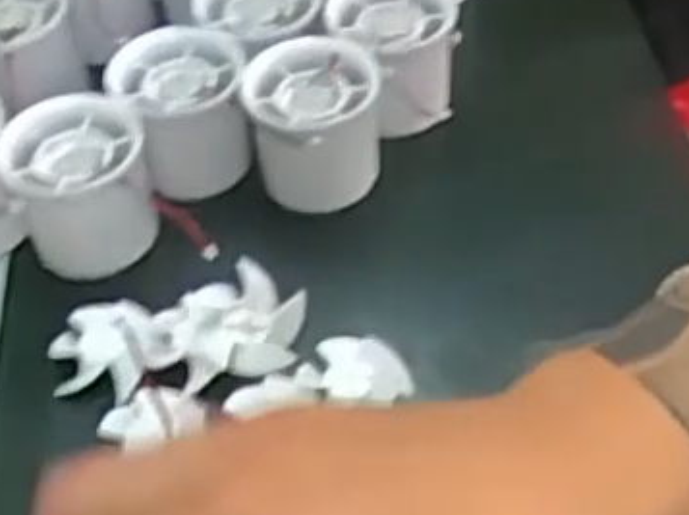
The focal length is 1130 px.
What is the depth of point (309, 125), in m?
0.464
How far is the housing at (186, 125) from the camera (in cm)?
49.6
